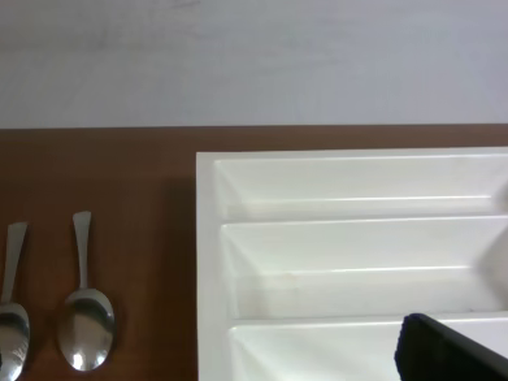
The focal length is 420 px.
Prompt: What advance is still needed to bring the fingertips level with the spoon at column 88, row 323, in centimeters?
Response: 15.5 cm.

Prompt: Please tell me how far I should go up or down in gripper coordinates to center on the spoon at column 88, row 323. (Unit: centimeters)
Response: Down by 14.3 cm.

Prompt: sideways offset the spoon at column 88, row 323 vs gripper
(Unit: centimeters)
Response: Left by 8.0 cm.

